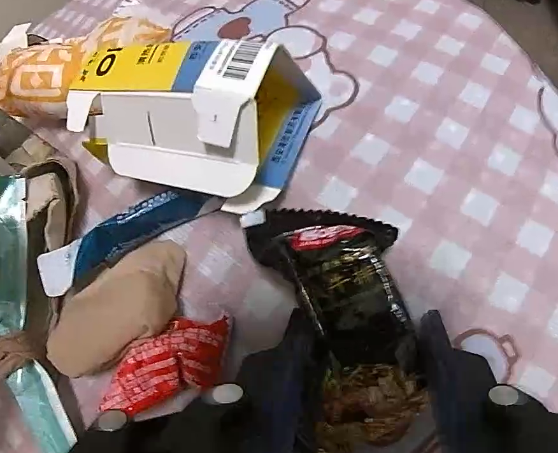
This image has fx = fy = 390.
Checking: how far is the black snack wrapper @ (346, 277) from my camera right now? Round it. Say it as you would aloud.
eleven centimetres
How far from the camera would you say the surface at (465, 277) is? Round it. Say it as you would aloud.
twelve centimetres
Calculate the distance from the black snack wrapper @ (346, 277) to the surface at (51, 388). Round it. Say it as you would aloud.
thirteen centimetres
